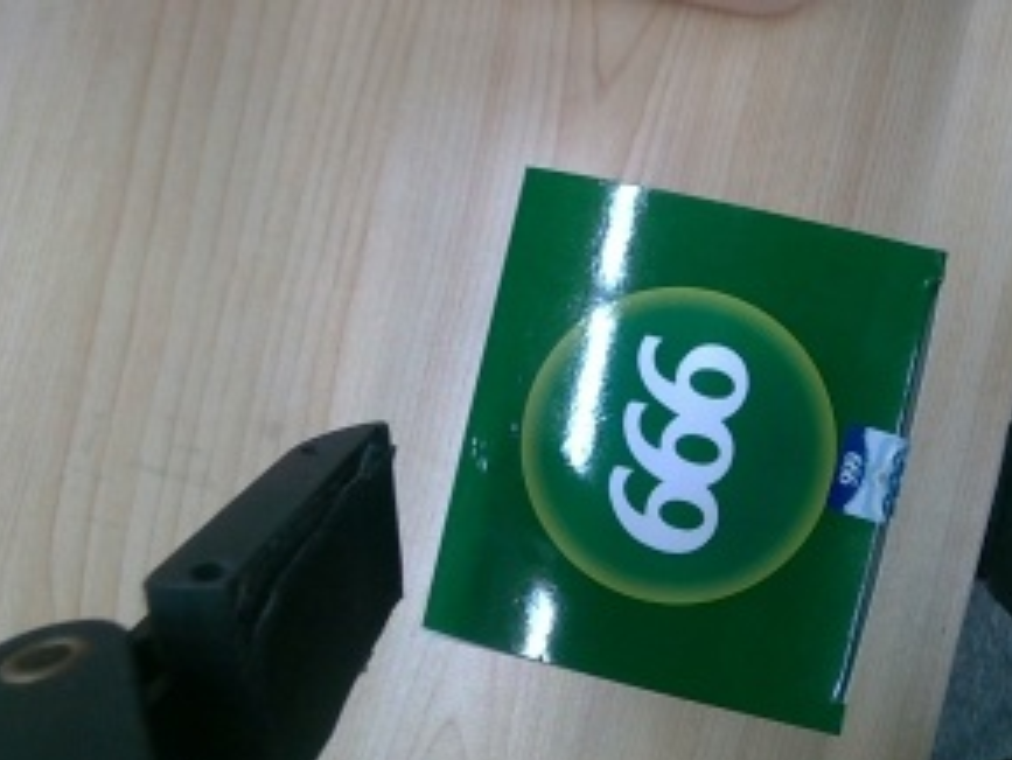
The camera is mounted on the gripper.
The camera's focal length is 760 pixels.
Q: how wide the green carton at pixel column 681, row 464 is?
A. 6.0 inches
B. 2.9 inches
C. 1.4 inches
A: B
